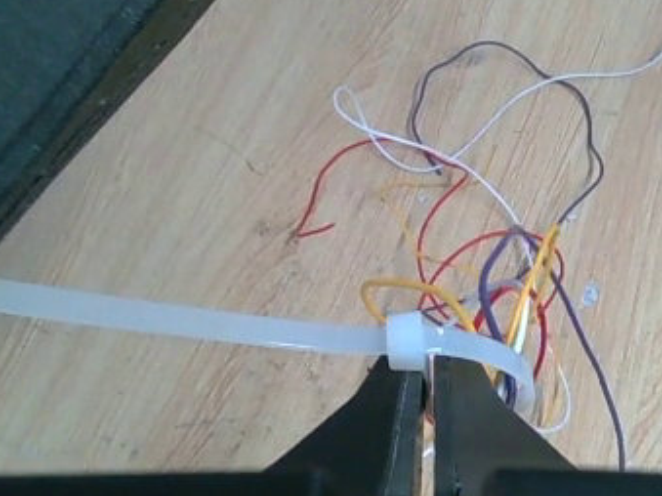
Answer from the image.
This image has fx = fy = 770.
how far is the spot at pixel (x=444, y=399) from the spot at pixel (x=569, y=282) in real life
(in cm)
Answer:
30.0 centimetres
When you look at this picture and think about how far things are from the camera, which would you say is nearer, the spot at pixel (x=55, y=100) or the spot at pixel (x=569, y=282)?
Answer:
The spot at pixel (x=55, y=100)
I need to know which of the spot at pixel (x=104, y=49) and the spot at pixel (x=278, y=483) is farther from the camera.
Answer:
The spot at pixel (x=104, y=49)
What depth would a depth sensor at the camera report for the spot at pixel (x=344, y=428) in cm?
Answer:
9.5 centimetres
